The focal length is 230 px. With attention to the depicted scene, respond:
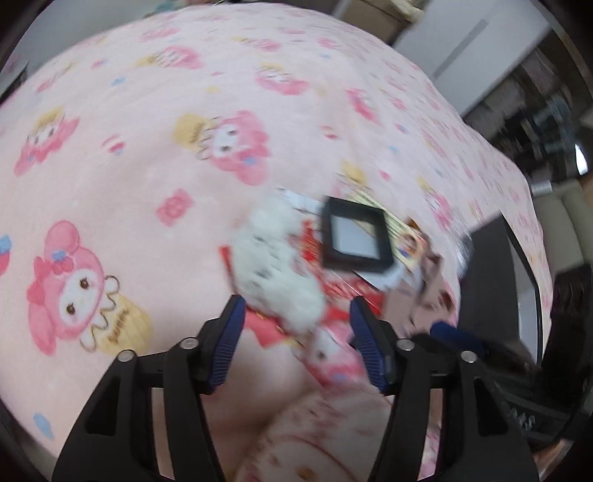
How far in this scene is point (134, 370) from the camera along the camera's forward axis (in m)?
0.055

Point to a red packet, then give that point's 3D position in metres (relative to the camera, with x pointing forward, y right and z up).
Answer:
(315, 245), at (0.205, 0.019, -0.004)

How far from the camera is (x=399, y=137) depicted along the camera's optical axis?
0.358m

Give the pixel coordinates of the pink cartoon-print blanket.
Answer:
(130, 148)

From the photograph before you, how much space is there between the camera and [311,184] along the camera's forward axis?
0.231 meters

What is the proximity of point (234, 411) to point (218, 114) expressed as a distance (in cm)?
27.0

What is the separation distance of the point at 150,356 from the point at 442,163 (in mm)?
558

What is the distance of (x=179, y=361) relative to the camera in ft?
0.211

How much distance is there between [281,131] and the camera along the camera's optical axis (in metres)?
0.233

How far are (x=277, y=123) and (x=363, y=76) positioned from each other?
0.322 meters

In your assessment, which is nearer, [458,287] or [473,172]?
[458,287]

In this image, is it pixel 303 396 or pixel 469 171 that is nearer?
pixel 303 396

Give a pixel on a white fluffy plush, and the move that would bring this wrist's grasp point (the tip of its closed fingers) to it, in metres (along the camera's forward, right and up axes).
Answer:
(274,260), offset (0.020, -0.013, 0.022)

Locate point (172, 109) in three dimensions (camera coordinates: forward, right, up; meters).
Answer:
(0.180, -0.125, 0.134)

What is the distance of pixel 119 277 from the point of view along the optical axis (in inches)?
4.71

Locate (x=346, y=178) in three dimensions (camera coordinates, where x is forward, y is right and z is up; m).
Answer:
(0.257, 0.061, 0.074)

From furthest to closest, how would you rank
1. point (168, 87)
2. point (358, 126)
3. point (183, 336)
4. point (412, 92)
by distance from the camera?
point (412, 92)
point (358, 126)
point (168, 87)
point (183, 336)

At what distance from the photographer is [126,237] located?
0.430 ft

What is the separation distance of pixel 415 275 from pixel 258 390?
19.2 centimetres

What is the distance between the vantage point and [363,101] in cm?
32.8
